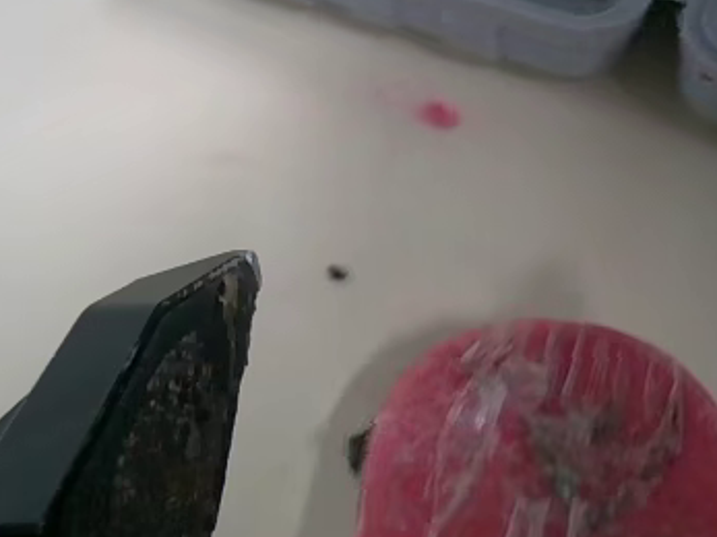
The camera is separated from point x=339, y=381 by 145 millimeters.
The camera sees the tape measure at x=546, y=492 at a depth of 112 millimeters.
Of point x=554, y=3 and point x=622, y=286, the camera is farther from point x=554, y=3.
